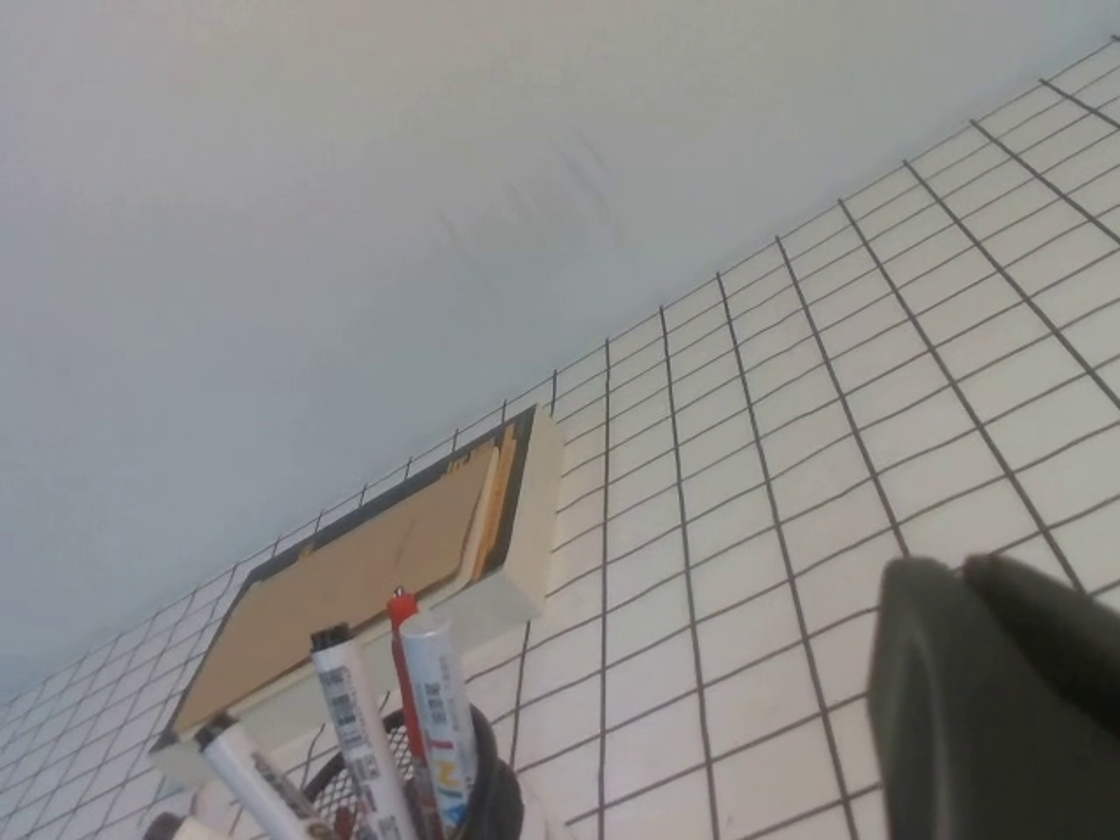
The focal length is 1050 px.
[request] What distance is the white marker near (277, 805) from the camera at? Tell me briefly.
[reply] 32.9 centimeters, roughly.
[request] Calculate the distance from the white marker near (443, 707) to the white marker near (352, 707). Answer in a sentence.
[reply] It's about 5.3 centimeters.
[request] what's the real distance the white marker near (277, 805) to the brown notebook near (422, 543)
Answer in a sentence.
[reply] The distance is about 28.2 centimeters.
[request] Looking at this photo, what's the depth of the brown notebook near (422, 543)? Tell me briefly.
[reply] 60.6 centimeters.
